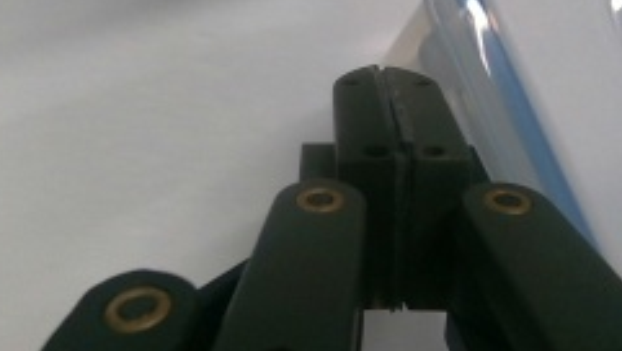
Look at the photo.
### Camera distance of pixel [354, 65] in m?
0.151 metres

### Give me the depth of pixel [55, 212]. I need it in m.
0.132 metres

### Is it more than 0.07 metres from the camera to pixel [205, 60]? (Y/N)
Y

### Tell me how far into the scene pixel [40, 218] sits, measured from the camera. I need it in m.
0.131 metres

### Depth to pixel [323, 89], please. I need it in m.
0.149 metres

